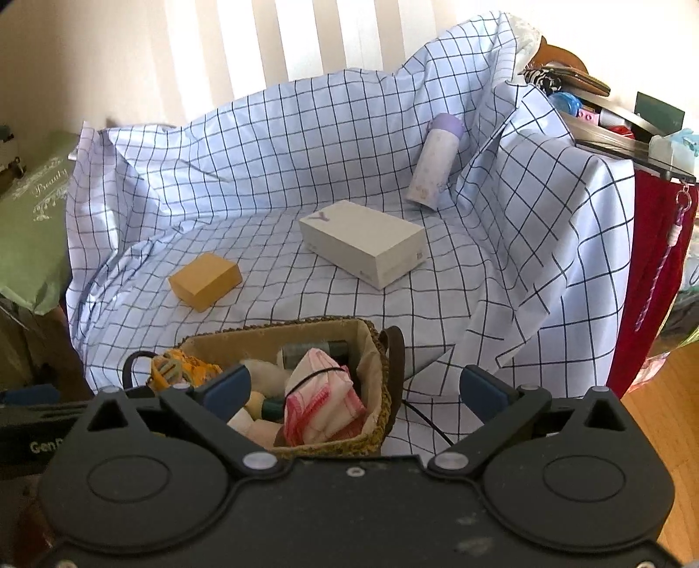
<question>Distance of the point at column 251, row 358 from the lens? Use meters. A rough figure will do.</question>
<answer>0.36</answer>
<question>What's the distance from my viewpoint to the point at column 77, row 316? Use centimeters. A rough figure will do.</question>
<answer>44</answer>
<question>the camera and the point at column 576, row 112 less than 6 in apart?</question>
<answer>no</answer>
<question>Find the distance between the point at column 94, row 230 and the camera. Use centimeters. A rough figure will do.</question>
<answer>46</answer>
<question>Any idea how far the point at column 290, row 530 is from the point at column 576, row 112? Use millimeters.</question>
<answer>546</answer>
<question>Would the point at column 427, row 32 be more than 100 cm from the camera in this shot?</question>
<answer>no</answer>
